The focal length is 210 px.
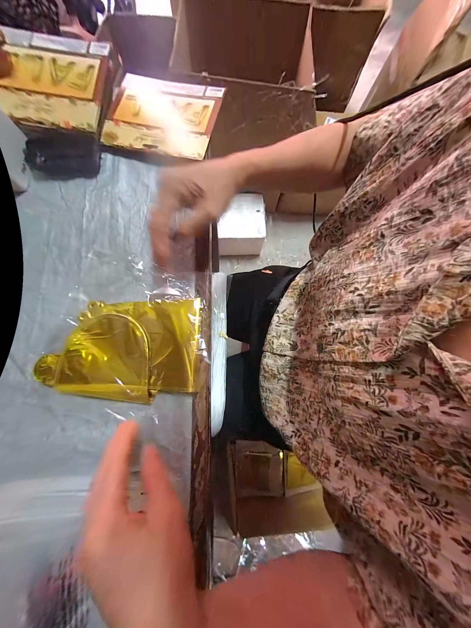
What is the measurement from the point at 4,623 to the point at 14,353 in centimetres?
29.7

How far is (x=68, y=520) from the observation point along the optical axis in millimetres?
252

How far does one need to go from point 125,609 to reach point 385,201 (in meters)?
0.425

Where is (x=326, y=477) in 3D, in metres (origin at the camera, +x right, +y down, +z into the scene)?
(0.098, 0.178, 0.231)

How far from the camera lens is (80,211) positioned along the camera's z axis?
1.168 feet

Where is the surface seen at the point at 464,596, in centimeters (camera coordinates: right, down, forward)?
(13.8, 17.0, 12.8)

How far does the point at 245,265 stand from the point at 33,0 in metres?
1.047

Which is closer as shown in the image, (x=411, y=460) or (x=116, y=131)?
(x=411, y=460)

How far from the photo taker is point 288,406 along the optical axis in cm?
33.1

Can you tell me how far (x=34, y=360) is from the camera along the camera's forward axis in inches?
12.04

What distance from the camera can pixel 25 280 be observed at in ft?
1.071

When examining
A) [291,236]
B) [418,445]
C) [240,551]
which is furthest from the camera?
[291,236]

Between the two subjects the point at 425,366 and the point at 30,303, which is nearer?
the point at 425,366

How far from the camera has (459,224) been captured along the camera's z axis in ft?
0.542

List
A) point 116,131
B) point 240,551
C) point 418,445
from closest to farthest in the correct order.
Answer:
point 418,445 < point 116,131 < point 240,551

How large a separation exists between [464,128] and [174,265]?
32.6 centimetres

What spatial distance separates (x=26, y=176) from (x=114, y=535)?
0.511 meters

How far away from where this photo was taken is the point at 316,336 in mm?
275

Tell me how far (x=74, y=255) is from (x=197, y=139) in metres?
0.282

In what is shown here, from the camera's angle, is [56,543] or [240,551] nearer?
[56,543]

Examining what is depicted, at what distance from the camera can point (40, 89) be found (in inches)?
13.60

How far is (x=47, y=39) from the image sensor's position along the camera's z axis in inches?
13.94

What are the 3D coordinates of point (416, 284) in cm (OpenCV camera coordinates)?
(15.1, -2.4, 17.7)
